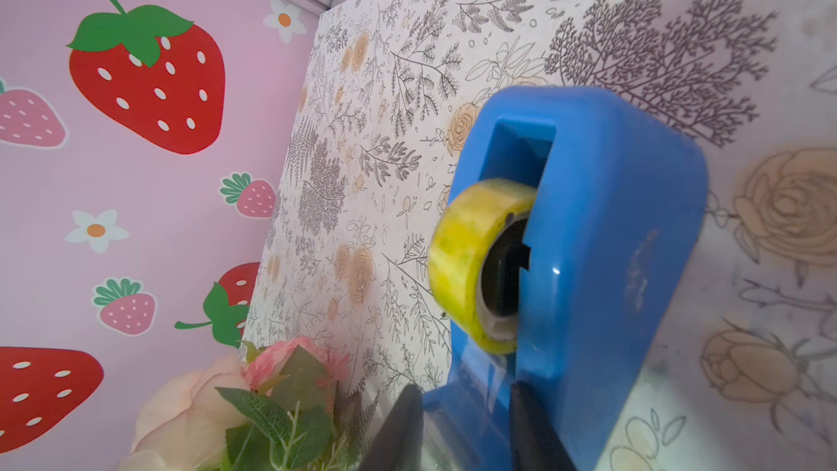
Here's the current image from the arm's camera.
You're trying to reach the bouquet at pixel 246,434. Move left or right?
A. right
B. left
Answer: B.
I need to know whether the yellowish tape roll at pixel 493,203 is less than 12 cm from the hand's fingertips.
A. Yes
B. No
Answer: A.
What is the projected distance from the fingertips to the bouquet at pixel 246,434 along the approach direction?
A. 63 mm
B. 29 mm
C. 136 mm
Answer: A.
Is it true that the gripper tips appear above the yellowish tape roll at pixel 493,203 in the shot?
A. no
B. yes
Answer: A.
